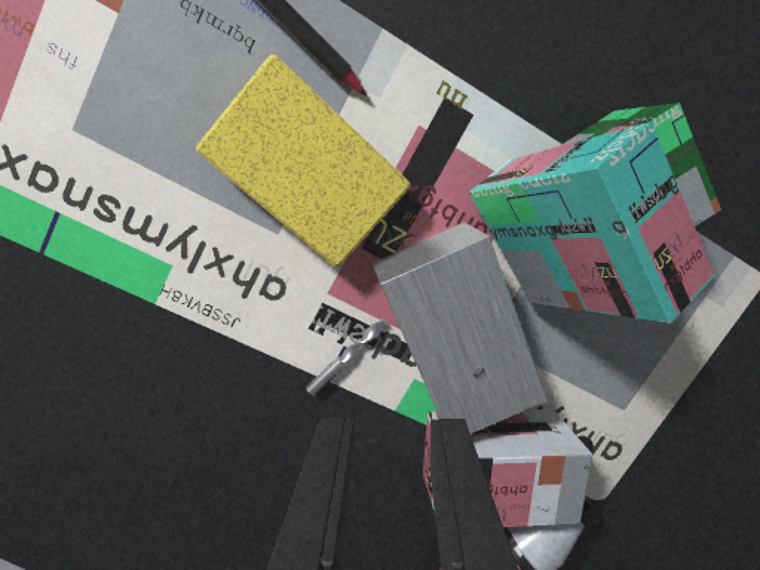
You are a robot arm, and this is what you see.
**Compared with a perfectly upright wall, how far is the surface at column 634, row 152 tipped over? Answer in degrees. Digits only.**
70

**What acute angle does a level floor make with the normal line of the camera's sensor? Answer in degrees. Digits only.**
73

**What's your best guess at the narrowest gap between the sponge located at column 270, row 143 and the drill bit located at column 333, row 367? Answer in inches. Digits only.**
2.0

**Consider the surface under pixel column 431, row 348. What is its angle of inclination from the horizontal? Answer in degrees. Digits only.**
0

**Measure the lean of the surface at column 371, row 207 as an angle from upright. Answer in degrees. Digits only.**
90

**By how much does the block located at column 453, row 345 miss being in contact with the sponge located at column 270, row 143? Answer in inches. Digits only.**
0.7

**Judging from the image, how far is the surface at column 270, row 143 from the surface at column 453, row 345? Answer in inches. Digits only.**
6.1

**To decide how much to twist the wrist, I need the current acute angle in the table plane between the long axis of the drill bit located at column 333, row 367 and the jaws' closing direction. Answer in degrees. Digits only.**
43

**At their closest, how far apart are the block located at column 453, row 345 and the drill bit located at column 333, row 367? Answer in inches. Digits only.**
0.3

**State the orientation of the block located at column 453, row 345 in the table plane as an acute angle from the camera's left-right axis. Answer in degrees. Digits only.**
67

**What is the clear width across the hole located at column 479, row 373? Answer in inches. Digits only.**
0.3

